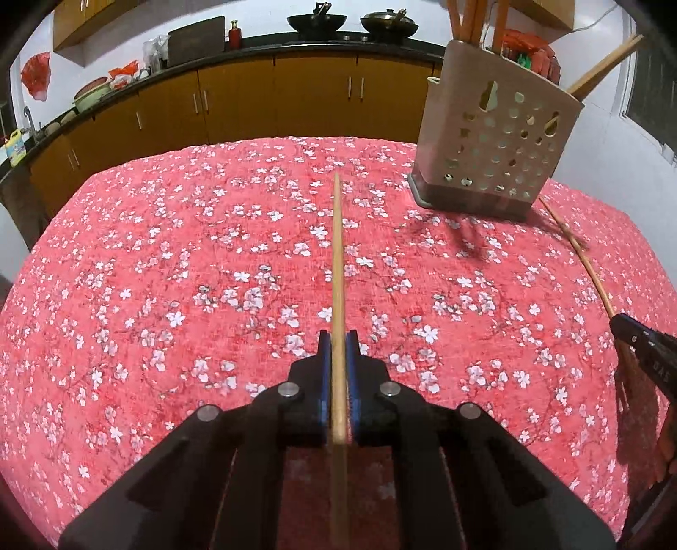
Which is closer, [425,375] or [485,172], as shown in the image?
[425,375]

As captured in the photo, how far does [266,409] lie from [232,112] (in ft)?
4.556

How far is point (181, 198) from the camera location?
0.213 meters

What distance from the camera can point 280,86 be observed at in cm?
97.2

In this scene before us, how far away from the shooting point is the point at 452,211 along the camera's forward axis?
0.698ft

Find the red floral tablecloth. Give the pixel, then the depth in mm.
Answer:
(169,275), 154 mm

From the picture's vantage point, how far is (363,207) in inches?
8.18

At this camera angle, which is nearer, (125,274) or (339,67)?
(125,274)

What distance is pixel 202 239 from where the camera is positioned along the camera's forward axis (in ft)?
0.582

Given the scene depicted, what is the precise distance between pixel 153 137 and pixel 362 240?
5.043ft

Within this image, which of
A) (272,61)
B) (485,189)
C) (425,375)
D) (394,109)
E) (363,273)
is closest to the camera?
(425,375)

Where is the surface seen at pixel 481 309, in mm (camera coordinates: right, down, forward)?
(92, 21, 148)

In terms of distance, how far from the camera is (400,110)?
3.624 ft

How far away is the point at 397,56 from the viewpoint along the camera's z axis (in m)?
0.872

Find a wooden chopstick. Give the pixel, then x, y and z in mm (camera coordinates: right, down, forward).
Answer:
(337,262), at (0, -8, 153)

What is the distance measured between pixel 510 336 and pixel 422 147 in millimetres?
168

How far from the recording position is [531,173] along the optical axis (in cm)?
17.4

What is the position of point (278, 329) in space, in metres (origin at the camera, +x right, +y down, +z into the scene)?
(-0.032, 0.029, 0.135)

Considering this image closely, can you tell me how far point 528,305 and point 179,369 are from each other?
0.746ft
